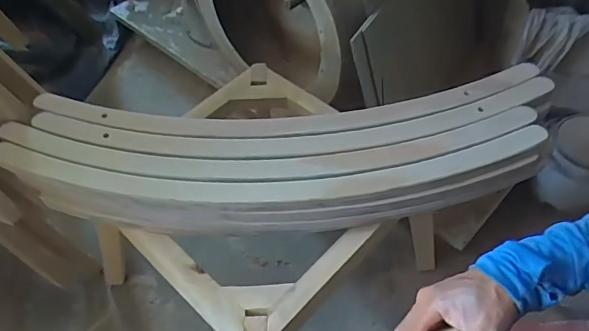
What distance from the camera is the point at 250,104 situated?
99.4cm

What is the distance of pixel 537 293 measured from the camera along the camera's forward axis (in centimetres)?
44.2

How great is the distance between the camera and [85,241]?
1.085m

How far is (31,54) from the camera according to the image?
148.5 centimetres

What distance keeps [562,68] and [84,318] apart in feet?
4.372

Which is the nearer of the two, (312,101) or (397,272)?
(312,101)

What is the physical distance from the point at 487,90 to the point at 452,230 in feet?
1.308

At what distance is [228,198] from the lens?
2.238 feet

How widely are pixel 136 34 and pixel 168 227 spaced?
1.038 metres

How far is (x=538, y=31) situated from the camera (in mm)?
1174

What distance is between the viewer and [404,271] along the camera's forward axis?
3.764 ft

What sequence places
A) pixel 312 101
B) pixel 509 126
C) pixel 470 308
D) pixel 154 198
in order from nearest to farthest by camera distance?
pixel 470 308 < pixel 154 198 < pixel 509 126 < pixel 312 101

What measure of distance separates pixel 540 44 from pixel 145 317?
45.81 inches

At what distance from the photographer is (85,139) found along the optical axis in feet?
2.484

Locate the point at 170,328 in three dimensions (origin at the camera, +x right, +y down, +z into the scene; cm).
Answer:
(-28.9, 38.1, 107.3)

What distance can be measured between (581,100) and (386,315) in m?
0.721

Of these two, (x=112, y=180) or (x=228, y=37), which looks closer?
(x=112, y=180)

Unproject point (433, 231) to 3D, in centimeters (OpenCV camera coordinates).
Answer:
(32.7, 15.6, 110.5)

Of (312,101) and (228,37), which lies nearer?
(312,101)

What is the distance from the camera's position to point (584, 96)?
1.167 meters

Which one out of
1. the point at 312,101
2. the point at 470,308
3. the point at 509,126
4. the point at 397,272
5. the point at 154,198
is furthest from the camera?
the point at 397,272

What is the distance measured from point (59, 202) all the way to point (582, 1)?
133.8 centimetres

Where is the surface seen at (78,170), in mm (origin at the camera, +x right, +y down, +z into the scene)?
(-338, 8, 720)
